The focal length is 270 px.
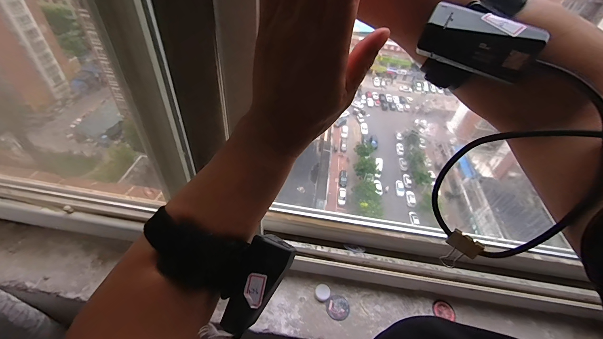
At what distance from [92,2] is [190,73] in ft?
0.418

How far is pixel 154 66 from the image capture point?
1.141 feet

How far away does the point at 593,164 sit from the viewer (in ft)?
0.564

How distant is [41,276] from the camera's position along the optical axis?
510mm

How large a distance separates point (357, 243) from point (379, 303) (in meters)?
0.121

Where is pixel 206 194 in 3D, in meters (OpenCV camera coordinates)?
(-0.066, 0.017, 0.191)

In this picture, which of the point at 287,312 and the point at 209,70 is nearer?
the point at 209,70

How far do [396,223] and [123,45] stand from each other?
0.526 m

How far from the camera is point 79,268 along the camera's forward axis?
1.739 ft

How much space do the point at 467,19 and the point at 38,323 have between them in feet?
2.412

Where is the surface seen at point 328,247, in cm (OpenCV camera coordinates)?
(5.5, 15.9, 55.8)

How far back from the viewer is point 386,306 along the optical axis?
1.773 feet

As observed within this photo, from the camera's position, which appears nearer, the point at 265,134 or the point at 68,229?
the point at 265,134

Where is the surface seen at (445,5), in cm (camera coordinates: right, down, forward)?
(9.5, -10.8, 18.0)

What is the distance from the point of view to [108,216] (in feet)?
1.673

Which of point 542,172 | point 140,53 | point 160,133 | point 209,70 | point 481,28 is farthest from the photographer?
point 160,133

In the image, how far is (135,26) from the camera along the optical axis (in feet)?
1.026

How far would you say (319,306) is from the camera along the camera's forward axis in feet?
1.744

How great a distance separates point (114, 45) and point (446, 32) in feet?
1.157

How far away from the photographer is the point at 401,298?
1.812 feet

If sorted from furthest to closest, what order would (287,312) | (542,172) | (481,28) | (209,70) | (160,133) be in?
(287,312)
(160,133)
(209,70)
(542,172)
(481,28)

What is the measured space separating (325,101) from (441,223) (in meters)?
0.149

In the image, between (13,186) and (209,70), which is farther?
(13,186)
